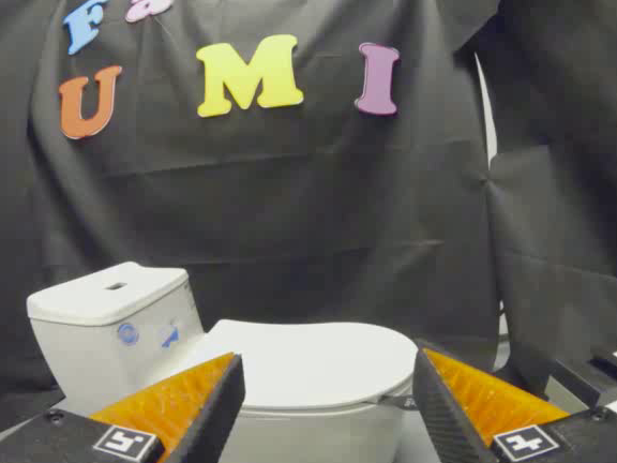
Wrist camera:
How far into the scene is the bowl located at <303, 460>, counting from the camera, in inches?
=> roughly 17.4 in
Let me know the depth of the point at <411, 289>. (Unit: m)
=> roughly 1.233 m
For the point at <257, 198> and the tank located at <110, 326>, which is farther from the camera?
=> the point at <257, 198>
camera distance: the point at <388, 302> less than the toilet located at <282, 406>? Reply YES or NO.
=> NO
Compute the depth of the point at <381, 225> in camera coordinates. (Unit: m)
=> roughly 1.222 m
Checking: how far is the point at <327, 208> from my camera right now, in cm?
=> roughly 120.7 cm
